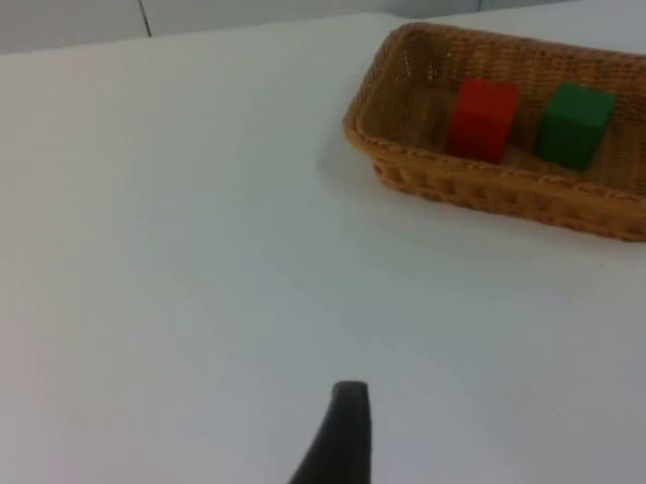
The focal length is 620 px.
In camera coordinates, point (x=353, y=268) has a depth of 49.4 centimeters.
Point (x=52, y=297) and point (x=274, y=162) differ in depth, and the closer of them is point (x=52, y=297).
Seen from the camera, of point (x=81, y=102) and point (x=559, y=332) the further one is point (x=81, y=102).
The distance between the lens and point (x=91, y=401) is 42.6 centimeters.
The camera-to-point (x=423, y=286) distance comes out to 48.0 centimeters.
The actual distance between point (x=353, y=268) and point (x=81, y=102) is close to 35.6 centimeters.
